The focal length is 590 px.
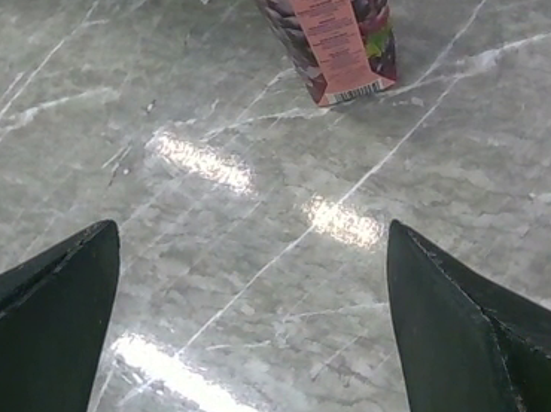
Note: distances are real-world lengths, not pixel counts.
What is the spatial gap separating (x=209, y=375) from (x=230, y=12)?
283mm

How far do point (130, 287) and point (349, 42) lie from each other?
24.1 centimetres

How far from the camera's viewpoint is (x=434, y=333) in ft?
0.342

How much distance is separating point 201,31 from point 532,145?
27.0cm

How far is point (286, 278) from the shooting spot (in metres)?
0.407

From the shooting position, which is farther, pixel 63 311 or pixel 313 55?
pixel 313 55

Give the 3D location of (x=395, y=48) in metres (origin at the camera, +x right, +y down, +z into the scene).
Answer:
(0.081, -0.107, 0.390)

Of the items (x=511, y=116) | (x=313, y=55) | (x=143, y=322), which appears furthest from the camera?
(x=143, y=322)

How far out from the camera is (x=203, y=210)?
43.8cm

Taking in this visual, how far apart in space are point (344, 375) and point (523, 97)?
217 mm

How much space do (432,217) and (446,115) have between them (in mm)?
73

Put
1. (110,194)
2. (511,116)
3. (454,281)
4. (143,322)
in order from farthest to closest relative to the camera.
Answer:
(110,194), (143,322), (511,116), (454,281)

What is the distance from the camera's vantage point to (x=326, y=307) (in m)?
0.394

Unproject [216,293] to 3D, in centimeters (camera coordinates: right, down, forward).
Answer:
(-4.2, 6.2, 42.0)

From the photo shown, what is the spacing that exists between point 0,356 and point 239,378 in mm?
327

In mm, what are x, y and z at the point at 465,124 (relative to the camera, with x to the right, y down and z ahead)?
(128, -56, 394)

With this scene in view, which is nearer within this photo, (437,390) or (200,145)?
(437,390)

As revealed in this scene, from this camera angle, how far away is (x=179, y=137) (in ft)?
1.508

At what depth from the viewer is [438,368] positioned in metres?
0.103

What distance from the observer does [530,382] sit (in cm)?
6.6

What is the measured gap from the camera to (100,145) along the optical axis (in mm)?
481

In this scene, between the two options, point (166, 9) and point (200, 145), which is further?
point (166, 9)

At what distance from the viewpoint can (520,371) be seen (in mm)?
68
